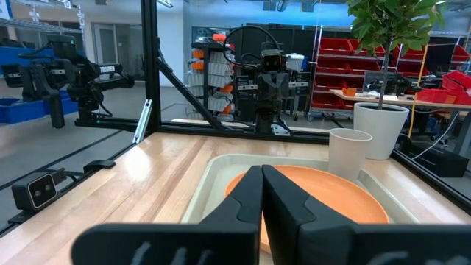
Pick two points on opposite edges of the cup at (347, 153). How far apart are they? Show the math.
True size ≈ 7.0 cm
Opposite edges: (329, 147), (364, 159)
Size in pixels = sqrt((364 - 329)^2 + (159 - 147)^2) = 37 px
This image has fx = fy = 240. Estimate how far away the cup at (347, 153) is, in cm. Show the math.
Distance = focal length * true size / size in pixels = 240 * 7.0 / 37 = 45.4 cm
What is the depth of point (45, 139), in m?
3.035
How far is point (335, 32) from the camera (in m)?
3.923
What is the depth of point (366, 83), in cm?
265.4
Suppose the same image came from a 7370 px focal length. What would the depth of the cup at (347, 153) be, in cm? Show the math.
Distance = focal length * true size / size in pixels = 7370 * 7.0 / 37 = 1394.3 cm
